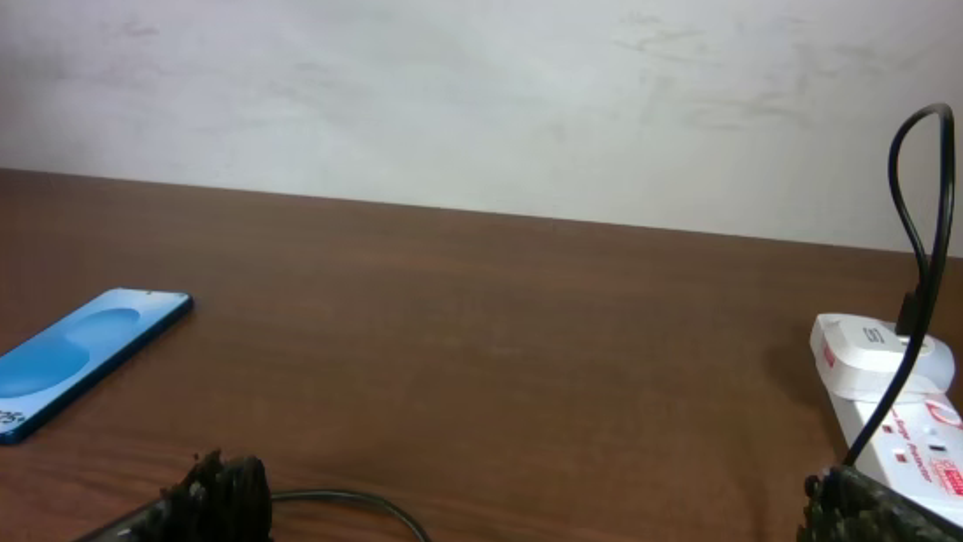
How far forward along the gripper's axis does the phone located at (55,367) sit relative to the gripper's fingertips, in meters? About 0.237 meters.
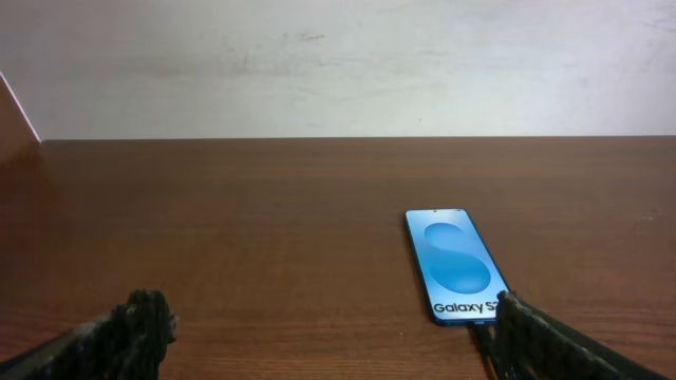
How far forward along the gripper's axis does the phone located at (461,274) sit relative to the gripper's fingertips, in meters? About 0.186 meters.
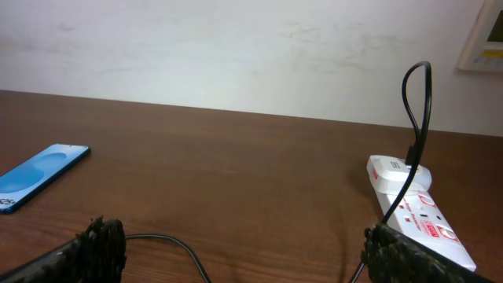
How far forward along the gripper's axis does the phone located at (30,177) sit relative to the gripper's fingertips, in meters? About 0.243 meters.
